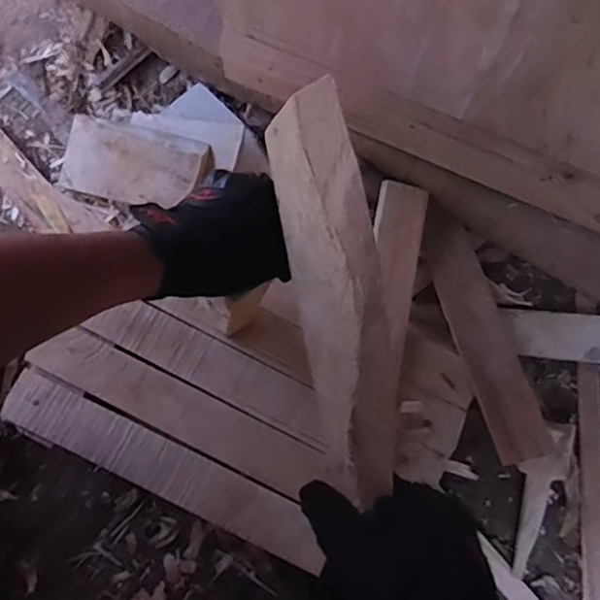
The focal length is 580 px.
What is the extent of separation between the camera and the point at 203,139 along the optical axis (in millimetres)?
687

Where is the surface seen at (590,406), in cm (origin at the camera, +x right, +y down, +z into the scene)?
(33.0, 12.1, 65.8)

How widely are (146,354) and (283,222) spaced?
281 mm

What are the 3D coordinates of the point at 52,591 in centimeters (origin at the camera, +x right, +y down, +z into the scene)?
(-26.0, 30.7, 61.0)

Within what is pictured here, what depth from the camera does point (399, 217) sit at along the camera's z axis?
0.66 metres

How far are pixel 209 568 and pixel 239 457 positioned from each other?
14.2 centimetres

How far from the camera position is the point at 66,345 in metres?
0.61

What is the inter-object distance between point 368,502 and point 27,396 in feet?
1.30

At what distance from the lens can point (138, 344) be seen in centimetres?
61.3

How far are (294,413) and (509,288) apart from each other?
0.960ft

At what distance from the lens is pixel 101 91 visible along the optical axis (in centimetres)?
75.5

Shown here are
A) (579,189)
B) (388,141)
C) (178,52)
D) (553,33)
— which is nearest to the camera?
(553,33)

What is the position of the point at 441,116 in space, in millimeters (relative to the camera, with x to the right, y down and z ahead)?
(141, -183, 580)

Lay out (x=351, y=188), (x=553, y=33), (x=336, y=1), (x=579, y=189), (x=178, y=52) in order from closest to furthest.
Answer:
(x=351, y=188), (x=553, y=33), (x=336, y=1), (x=579, y=189), (x=178, y=52)

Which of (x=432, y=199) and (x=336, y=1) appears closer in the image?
(x=336, y=1)

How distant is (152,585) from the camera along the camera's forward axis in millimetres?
616

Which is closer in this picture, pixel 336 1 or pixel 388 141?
pixel 336 1

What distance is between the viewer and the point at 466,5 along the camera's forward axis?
0.45 metres

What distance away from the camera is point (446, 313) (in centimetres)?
65.9

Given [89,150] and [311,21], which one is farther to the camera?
[89,150]

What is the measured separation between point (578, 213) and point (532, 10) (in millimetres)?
253

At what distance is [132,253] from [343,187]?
136 mm

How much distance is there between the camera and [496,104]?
21.07 inches
